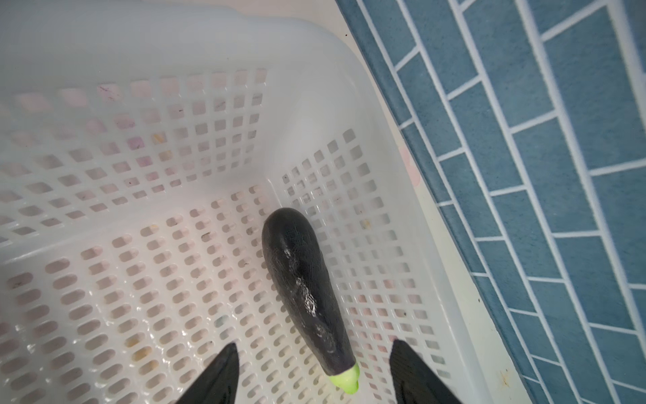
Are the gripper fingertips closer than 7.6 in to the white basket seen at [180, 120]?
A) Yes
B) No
A)
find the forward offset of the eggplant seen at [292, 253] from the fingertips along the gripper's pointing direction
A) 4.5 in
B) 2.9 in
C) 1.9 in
B)
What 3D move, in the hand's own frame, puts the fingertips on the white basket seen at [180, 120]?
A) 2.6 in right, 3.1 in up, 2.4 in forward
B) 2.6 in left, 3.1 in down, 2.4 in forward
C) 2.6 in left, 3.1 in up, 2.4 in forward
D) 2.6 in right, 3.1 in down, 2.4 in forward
C)
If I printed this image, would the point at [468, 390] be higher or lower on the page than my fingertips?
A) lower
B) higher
A)
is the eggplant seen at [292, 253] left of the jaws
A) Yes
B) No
A)
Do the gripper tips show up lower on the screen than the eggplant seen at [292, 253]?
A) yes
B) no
A)
